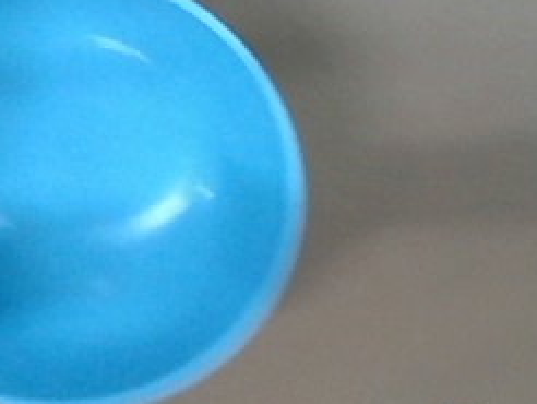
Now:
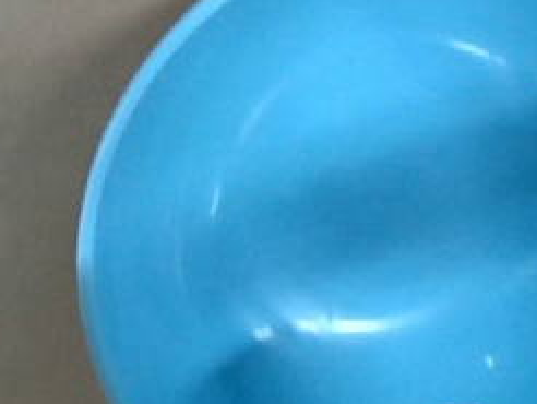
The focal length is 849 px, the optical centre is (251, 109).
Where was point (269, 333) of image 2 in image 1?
out of view
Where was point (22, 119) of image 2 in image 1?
out of view
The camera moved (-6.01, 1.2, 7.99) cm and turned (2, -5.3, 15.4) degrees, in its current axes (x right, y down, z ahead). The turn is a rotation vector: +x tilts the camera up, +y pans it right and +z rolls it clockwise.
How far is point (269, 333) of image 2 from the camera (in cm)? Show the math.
Same point in image 1: out of view, so can't triangulate
Depth by eye ≈ 19.8 cm
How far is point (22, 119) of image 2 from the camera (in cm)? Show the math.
Same point in image 1: out of view, so can't triangulate
Depth by eye ≈ 20.1 cm
